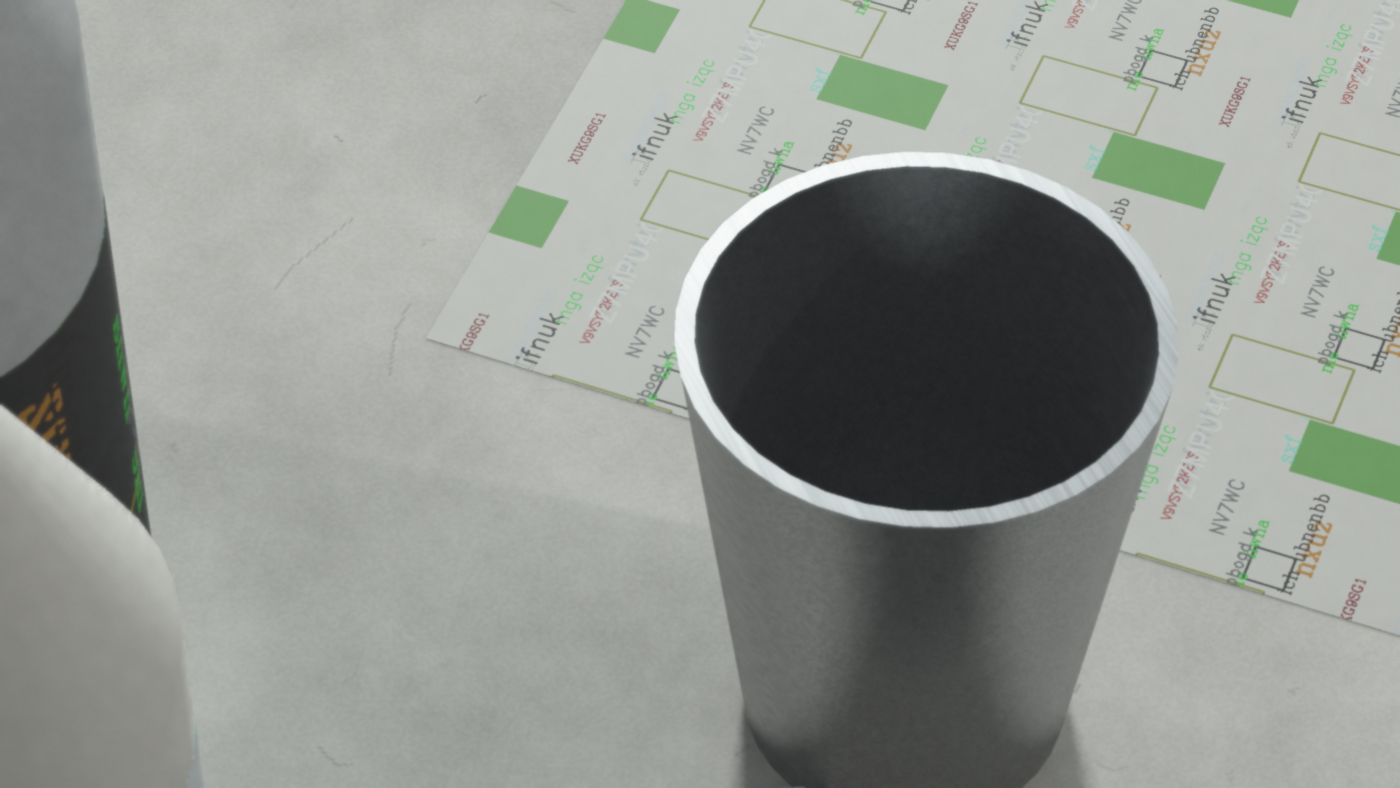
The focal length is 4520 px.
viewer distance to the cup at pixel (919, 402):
75.9 centimeters
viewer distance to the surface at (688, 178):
85.2 centimeters
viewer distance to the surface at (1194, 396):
81.6 centimeters
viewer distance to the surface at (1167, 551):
79.2 centimeters
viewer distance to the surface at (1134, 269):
71.2 centimeters
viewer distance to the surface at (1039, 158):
85.5 centimeters
